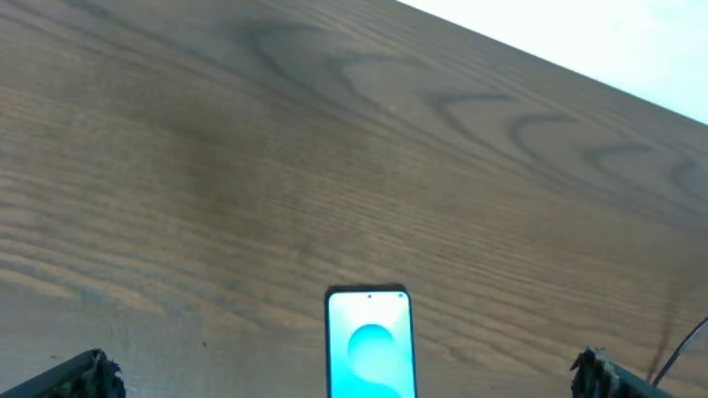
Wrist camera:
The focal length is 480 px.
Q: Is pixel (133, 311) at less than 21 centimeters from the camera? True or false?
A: False.
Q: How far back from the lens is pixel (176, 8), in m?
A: Around 0.418 meters.
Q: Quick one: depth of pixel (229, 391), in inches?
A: It's 13.8 inches away.
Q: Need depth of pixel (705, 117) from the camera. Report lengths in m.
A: Maybe 0.625 meters.
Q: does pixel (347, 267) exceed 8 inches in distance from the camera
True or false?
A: True.
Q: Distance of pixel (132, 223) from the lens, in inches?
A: I'd estimate 14.1 inches.
